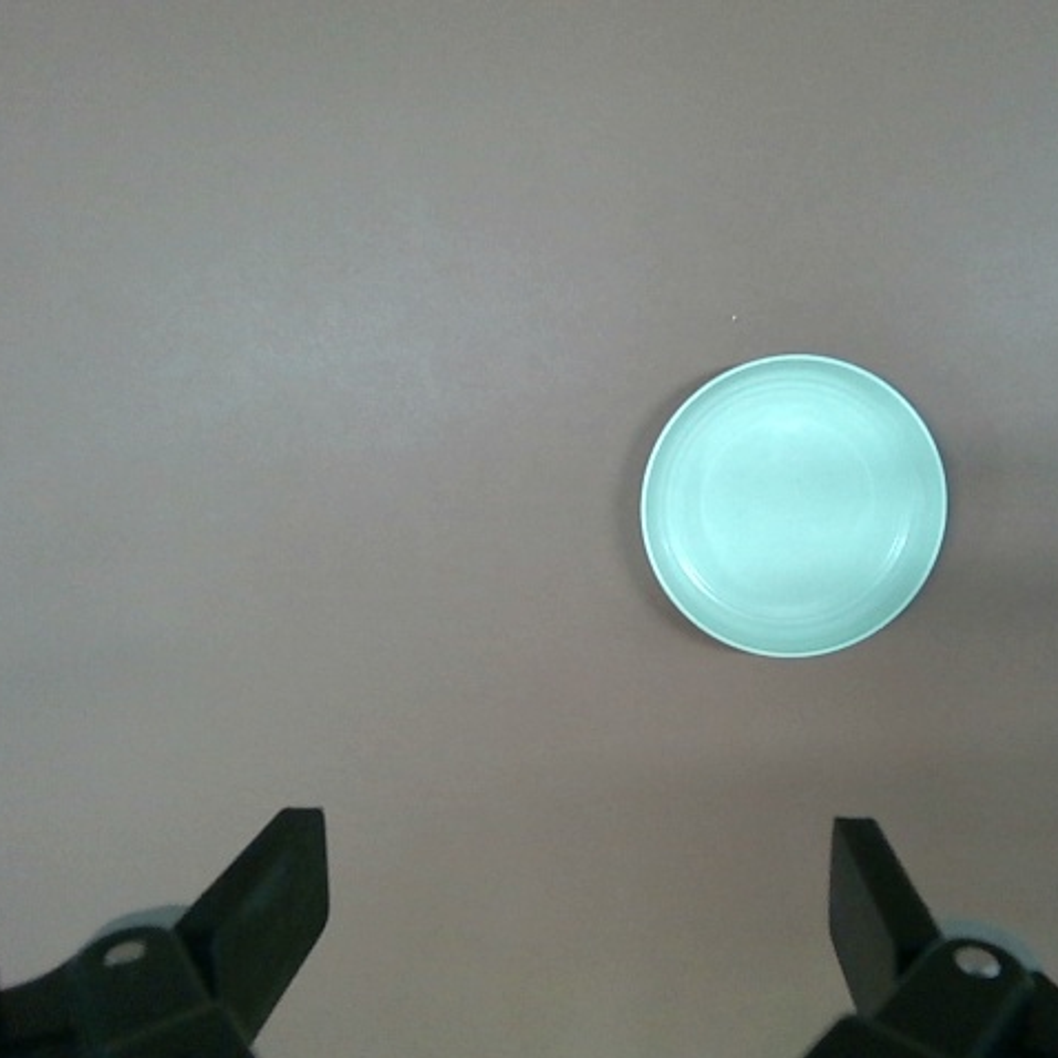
the mint-green plate seen at (795,481), width
(Unit: centimeters) No need to be exact. 18 cm
